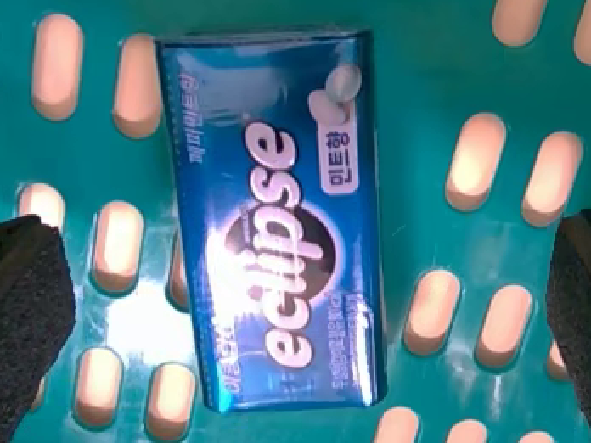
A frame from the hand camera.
The distance between the lens and point (559, 158) is 141 mm.
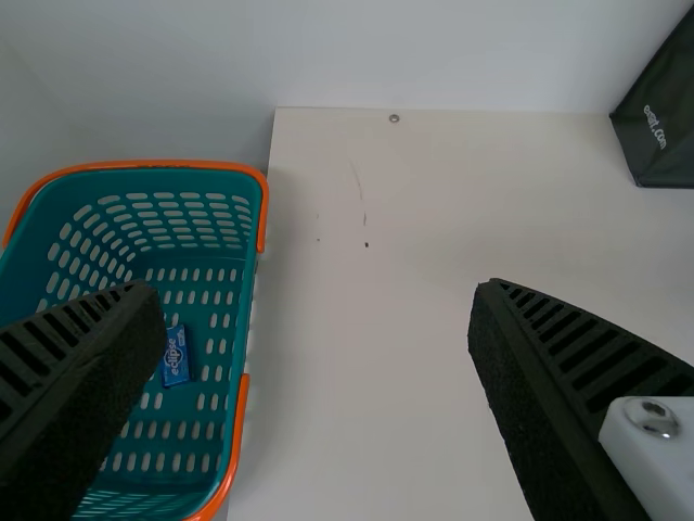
The distance between the lens and point (634, 77) is 566 mm.
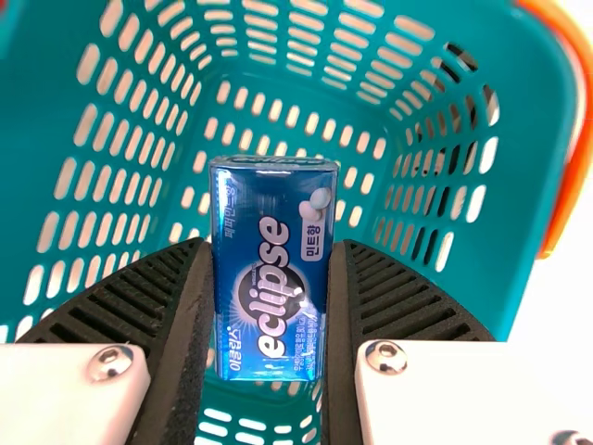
The distance between the lens and point (465, 386) is 61 mm.
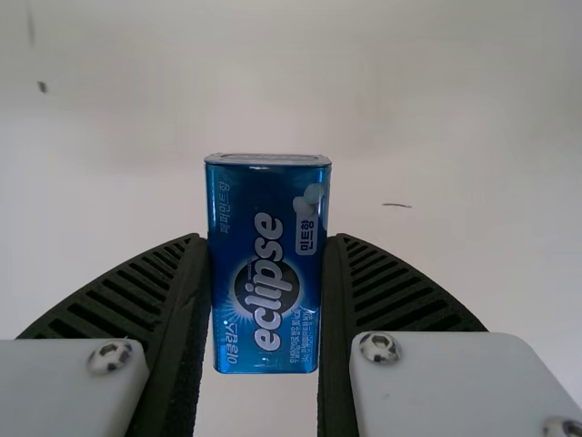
The distance between the lens and point (52, 290) is 237 mm.
